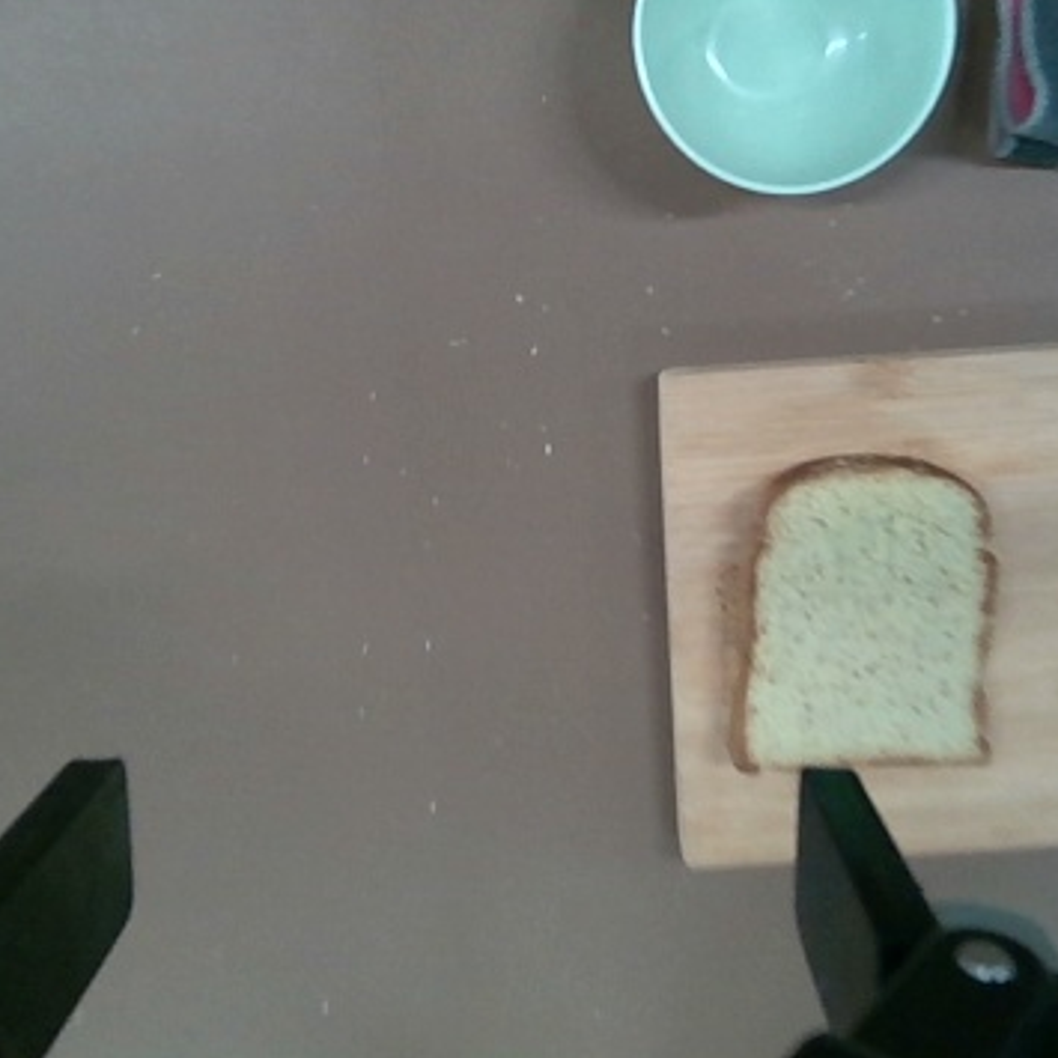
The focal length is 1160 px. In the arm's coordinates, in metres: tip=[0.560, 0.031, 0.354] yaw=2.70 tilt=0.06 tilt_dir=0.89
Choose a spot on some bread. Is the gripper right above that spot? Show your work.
Bread: at (871, 588)
Going straight down, the gripper lands at: (527, 376)
Error right in the image ≈ 0.148 m
Error up in the image ≈ -0.090 m
Image right, in the arm's axes = (cos(yaw), sin(yaw)) = (cos(2.70), sin(2.70)) = (-0.904, 0.427)
Image up, in the arm's axes = (-sin(yaw), cos(yaw)) = (-0.427, -0.904)
Move = error right * image right + error up * image up = 0.148 * (-0.904, 0.427) + (-0.090) * (-0.427, -0.904) = (-0.095, 0.145) m
Goal = tip + move = (0.560, 0.031) + (-0.095, 0.145) = (0.465, 0.176) m
Distance to move = sqrt((-0.095)^2 + 0.145^2) = 0.173 m
Lined up (within 0.02 m)? 0.173 >= 0.02, so no
